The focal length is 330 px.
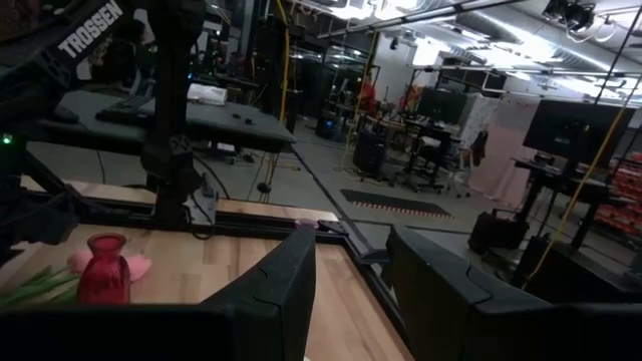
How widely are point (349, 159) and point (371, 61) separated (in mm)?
1563

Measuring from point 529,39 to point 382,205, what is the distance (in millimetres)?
3109

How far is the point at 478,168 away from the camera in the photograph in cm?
473.2

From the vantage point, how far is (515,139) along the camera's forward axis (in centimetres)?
431.4

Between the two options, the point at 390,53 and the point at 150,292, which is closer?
the point at 150,292

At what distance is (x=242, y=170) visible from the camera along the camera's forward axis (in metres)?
3.403

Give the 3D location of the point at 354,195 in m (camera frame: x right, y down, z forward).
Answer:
(0.347, 0.147, 3.681)

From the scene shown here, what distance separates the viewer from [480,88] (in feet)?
15.796

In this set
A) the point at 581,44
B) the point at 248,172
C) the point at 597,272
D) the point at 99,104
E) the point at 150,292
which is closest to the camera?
the point at 150,292

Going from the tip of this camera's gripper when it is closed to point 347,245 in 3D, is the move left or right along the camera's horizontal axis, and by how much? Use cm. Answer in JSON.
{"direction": "right", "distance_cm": 4.1}

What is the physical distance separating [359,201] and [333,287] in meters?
2.990

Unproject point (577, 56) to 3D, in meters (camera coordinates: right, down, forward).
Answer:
(3.405, -1.685, 4.324)

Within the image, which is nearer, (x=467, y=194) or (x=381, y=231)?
(x=381, y=231)

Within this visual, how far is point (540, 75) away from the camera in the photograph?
4702 millimetres

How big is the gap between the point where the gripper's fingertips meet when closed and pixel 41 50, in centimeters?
41.1

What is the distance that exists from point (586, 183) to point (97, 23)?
2.882m

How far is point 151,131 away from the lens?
0.546 meters

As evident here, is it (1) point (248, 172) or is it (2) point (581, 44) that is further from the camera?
(2) point (581, 44)

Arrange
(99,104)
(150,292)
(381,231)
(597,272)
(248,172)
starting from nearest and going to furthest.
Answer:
1. (150,292)
2. (99,104)
3. (597,272)
4. (381,231)
5. (248,172)

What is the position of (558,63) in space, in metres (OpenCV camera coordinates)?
(3.286, -1.660, 4.512)

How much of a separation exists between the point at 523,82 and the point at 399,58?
185.4 cm

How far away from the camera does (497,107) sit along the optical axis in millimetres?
4588

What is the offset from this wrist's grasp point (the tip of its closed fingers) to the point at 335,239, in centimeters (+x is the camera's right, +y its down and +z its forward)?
(1.5, 10.8, 61.1)

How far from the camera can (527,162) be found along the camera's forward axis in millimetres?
2704

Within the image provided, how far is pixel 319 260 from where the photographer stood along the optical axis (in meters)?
0.638

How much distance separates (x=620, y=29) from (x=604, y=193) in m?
2.990

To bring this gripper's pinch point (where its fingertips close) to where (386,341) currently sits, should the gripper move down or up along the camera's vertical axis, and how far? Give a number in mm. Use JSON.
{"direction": "down", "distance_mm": 212}
